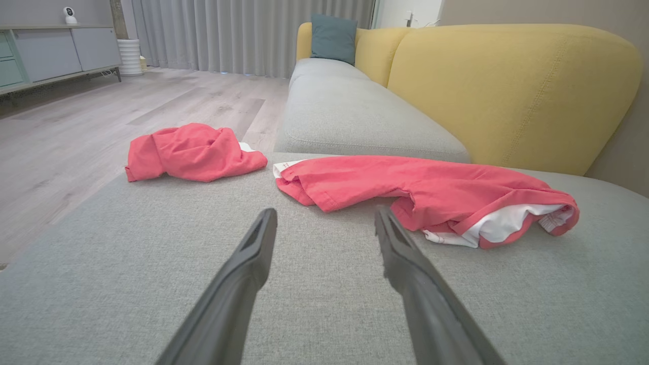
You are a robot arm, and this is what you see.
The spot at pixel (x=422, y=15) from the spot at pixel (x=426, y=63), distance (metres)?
I'd say 1.081 m.
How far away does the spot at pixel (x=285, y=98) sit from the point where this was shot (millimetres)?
Roughly 2451 mm from the viewpoint.
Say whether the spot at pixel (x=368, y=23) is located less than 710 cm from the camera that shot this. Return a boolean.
true
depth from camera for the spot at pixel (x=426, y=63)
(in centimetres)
That's 110.0 cm.
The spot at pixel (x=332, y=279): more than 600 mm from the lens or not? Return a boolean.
false
